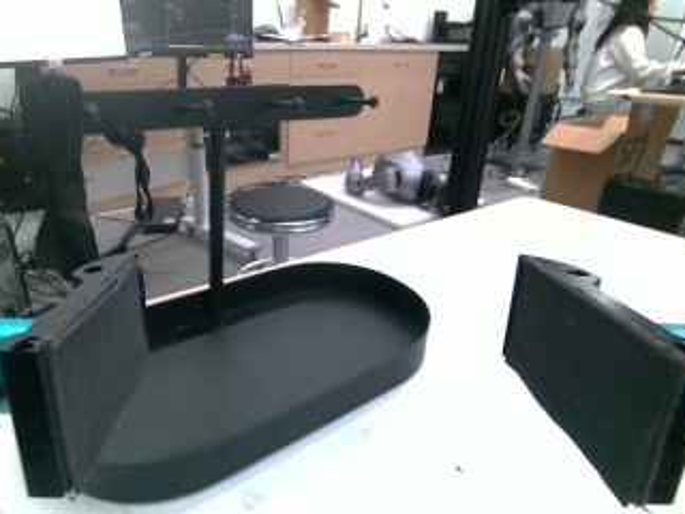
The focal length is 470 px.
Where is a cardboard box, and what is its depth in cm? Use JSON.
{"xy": [606, 146], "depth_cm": 190.8}
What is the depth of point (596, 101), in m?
3.162
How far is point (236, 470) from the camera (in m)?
0.263
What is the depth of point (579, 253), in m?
0.545
